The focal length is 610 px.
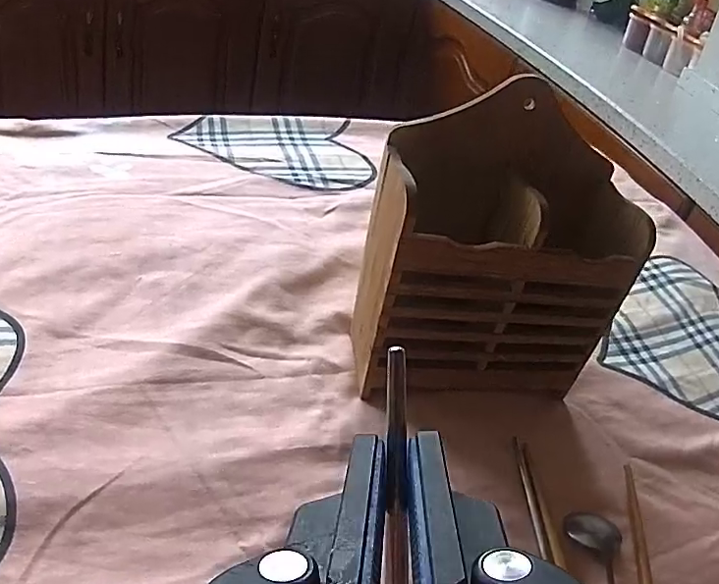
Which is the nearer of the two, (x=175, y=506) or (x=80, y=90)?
(x=175, y=506)

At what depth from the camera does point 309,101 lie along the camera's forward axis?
1425 millimetres

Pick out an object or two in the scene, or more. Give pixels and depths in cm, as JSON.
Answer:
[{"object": "metal spoon", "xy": [592, 532], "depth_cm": 30.2}, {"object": "pink cloth", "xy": [103, 261], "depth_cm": 39.9}, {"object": "thin metal chopstick", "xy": [396, 397], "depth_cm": 13.9}, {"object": "wooden utensil holder", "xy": [497, 261], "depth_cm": 30.1}]

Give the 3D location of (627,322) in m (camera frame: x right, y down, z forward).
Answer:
(0.218, 0.025, 0.463)

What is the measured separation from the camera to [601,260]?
0.312 m

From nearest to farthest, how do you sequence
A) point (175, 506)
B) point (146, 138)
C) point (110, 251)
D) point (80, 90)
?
point (175, 506) → point (110, 251) → point (146, 138) → point (80, 90)

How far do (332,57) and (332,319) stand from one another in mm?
1119

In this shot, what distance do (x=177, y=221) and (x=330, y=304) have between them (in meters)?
0.140

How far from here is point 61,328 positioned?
13.56 inches

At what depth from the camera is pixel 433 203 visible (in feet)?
1.114

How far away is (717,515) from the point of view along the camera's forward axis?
31.8 centimetres

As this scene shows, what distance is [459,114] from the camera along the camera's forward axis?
315 millimetres

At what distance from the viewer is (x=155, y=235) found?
1.410ft

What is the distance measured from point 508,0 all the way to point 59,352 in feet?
4.121

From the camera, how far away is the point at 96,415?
30.2 cm

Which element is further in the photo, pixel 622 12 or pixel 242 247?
pixel 622 12

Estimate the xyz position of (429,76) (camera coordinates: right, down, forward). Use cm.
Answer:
(15.3, -48.2, 128.7)

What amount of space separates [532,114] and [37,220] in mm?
362
